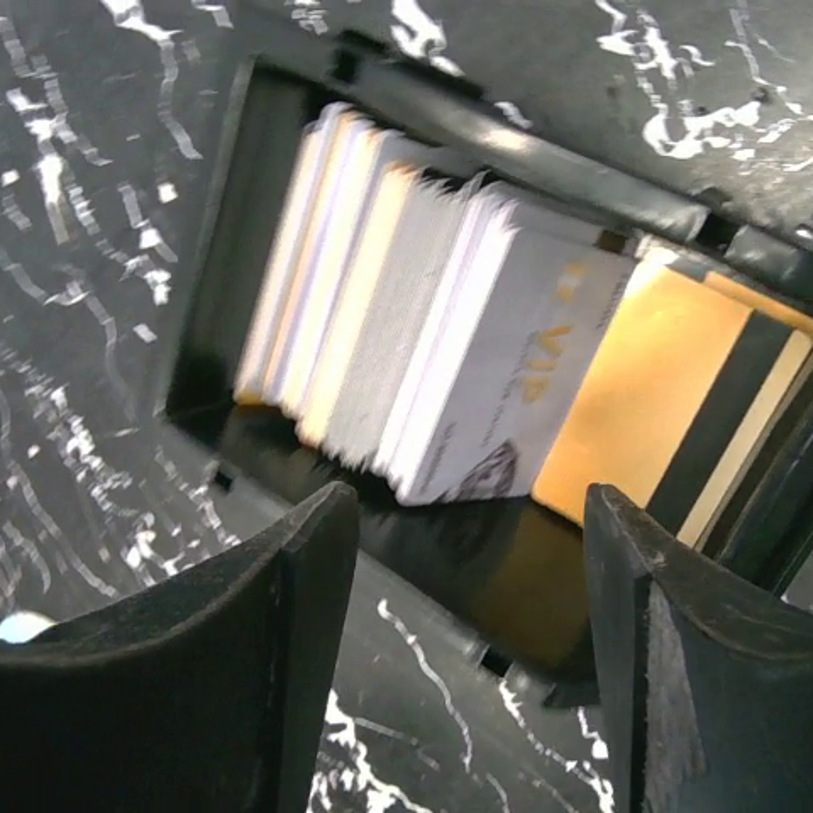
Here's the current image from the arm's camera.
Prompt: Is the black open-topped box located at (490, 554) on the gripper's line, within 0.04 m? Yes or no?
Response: No

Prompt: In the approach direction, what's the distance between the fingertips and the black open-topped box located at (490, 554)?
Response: Approximately 0.021 m

